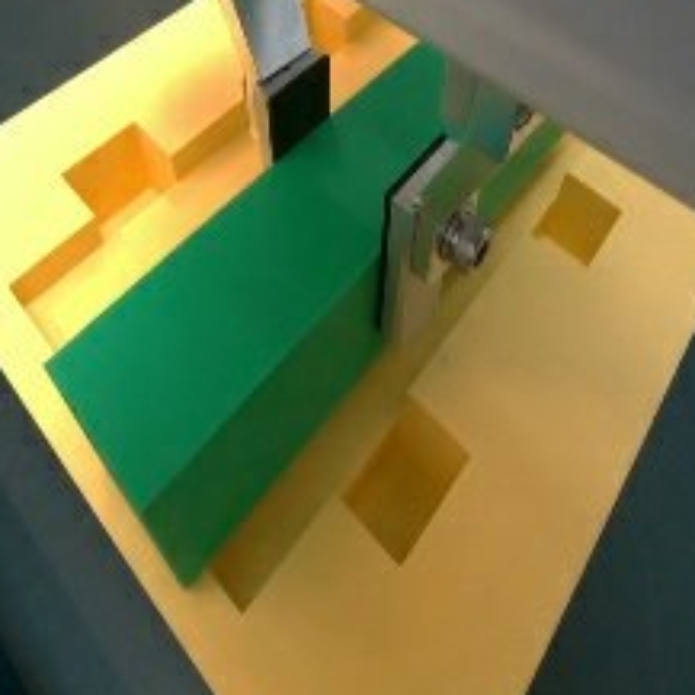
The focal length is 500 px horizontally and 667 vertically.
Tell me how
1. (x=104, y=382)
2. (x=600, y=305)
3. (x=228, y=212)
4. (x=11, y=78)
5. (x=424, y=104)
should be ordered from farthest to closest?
(x=11, y=78) → (x=600, y=305) → (x=424, y=104) → (x=228, y=212) → (x=104, y=382)

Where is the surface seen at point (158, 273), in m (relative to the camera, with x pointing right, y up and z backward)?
(-0.044, 0.013, -0.114)

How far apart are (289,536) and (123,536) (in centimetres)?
4.4

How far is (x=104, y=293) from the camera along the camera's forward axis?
0.555 ft

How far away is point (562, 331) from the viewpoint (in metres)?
0.162

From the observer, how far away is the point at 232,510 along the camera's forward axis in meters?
0.116

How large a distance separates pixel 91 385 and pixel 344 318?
0.185 feet

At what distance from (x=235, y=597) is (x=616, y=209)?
0.168 metres

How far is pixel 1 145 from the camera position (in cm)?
18.4

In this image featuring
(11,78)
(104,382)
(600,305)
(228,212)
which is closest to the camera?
(104,382)

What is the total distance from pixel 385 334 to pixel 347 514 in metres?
0.037

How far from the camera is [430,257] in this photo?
114 millimetres

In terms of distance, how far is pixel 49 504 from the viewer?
0.180 meters

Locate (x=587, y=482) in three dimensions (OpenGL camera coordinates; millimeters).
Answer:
(66, -28, -140)

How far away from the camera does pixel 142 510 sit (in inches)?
3.53

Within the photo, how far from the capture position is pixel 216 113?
0.653 feet

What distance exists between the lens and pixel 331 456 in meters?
0.148

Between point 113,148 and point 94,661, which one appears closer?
point 94,661

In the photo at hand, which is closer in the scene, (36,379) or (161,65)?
(36,379)

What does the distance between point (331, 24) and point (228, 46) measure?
0.173 feet

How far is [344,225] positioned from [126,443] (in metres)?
0.062

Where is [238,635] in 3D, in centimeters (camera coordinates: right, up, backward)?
(-2.6, -5.1, -11.6)

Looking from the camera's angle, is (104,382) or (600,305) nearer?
(104,382)
